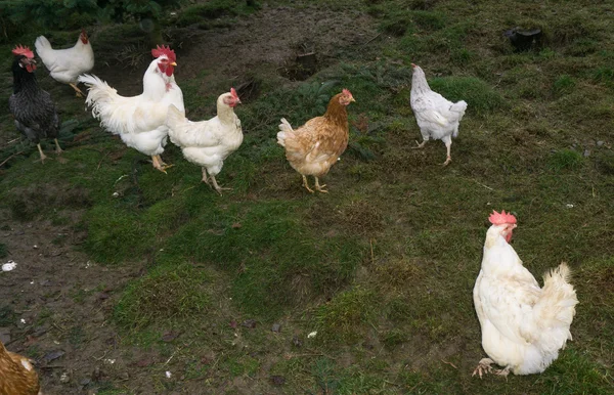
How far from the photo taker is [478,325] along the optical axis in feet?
13.1

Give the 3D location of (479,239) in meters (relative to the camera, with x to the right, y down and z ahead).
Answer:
(1.68, 0.41, 4.76)

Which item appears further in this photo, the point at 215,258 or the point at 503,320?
the point at 215,258

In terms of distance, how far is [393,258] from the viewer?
4.62m

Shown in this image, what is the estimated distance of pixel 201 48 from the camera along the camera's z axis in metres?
8.77

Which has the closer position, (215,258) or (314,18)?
(215,258)

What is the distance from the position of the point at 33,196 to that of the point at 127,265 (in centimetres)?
182

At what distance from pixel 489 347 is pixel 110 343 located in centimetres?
303

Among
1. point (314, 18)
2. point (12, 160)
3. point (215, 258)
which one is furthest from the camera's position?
point (314, 18)

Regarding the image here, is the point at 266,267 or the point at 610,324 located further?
the point at 266,267

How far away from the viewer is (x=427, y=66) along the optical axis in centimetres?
783

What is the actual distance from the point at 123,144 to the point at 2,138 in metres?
1.88

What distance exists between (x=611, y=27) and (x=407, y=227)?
239 inches

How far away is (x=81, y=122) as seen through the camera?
23.9 ft

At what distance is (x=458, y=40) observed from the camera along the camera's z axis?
833 centimetres

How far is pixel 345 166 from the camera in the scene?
594 centimetres

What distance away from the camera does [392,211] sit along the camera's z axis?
205 inches

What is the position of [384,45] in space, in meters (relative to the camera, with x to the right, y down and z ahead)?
(1.34, -2.64, 8.52)

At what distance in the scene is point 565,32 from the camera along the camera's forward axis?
8.09 meters

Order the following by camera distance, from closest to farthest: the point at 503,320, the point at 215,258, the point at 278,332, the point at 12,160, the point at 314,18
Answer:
the point at 503,320, the point at 278,332, the point at 215,258, the point at 12,160, the point at 314,18

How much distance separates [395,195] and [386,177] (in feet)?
1.24

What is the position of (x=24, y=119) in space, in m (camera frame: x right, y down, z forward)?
(-3.56, -0.98, 6.15)

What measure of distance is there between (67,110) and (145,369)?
526 centimetres
